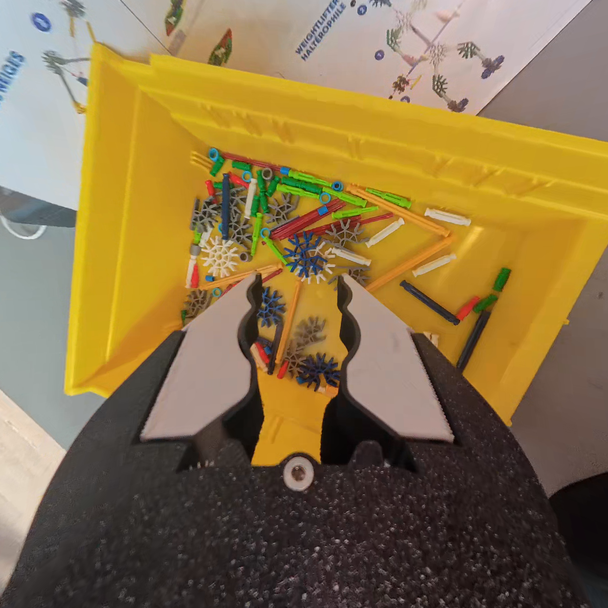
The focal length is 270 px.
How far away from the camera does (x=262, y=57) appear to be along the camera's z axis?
8.21 inches

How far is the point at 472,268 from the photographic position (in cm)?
20.9

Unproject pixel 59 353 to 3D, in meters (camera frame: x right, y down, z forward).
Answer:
(-0.299, 0.061, 0.326)

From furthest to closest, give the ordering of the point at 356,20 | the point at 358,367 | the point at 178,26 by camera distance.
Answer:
the point at 356,20 > the point at 178,26 > the point at 358,367

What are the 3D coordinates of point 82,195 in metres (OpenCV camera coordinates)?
(-0.131, -0.064, 0.158)

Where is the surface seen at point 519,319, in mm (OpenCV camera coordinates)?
(144, 10, 178)

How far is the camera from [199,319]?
0.100 meters

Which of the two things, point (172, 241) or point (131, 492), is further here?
point (172, 241)

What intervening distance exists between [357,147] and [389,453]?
159 millimetres

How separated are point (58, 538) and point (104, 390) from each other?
6.99 inches

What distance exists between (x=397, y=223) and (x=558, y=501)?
26.8 cm

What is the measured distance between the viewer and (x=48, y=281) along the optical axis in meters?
0.309

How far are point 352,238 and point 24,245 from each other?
37.1cm

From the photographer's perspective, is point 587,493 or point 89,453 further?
point 587,493

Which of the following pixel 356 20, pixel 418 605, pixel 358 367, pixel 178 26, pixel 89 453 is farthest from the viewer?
pixel 356 20

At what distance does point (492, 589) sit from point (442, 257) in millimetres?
203

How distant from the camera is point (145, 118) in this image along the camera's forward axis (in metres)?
0.172

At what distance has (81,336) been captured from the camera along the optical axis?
18.1 cm

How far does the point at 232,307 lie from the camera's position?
10.7 cm

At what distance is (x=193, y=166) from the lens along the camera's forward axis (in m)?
0.223

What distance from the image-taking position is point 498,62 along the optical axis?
7.27 inches

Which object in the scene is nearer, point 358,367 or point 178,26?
point 358,367

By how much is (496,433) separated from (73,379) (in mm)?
241
